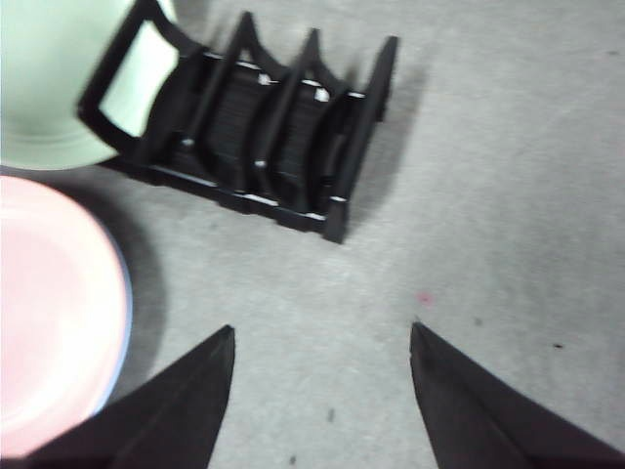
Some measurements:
1. which direction should the robot hand go, and how much, to face the black rack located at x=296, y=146 straight on
I need it in inches.
0.7in left, then 0.5in up
2. Would the gripper still be short of the pink plate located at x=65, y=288 after advancing 14in in the direction it points?
No
3. What forward distance along the gripper's pointing direction separates the fingertips from the black rack? I need it in inches.
9.0in
